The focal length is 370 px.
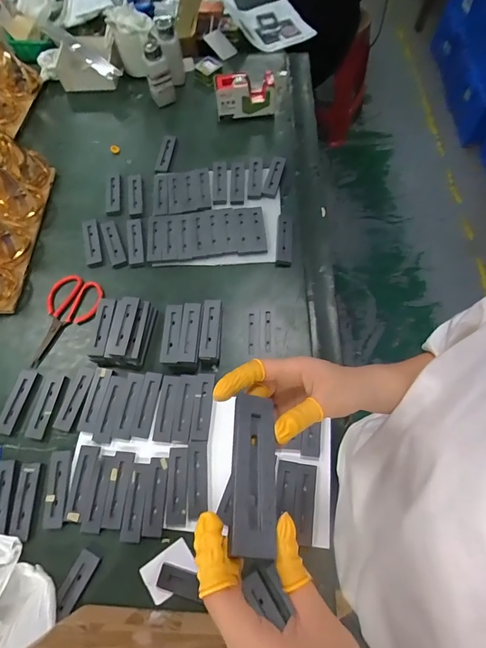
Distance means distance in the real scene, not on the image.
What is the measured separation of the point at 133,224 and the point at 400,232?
1.262 meters

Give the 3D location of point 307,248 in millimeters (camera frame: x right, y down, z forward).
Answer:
(131, -153, 745)

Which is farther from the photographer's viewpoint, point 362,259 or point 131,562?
point 362,259

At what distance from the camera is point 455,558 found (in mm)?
249

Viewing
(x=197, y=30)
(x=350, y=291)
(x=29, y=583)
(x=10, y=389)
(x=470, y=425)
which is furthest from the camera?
(x=350, y=291)

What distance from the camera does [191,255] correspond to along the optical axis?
0.726 metres

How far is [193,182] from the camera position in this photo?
78.2 centimetres

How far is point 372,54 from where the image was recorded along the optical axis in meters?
1.605

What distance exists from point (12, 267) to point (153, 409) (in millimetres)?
403

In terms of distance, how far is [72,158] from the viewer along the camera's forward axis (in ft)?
2.774

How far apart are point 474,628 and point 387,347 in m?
1.258

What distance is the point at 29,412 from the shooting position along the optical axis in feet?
2.038

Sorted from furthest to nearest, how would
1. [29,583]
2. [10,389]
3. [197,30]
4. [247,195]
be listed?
[197,30] > [247,195] > [10,389] > [29,583]

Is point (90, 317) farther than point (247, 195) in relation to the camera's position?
No

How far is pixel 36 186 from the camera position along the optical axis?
78.1 centimetres

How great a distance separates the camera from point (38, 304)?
70.8 centimetres

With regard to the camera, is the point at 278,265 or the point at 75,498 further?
the point at 278,265

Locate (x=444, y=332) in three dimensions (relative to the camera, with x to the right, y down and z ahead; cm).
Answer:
(23.1, 0.9, 42.3)

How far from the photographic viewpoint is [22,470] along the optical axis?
0.586 metres

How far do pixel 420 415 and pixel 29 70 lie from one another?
1.120 meters

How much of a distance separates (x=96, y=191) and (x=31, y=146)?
0.239 metres

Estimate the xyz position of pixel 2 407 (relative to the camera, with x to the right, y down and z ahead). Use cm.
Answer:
(-41.0, 14.2, 62.7)

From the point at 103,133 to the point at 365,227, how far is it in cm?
112.9
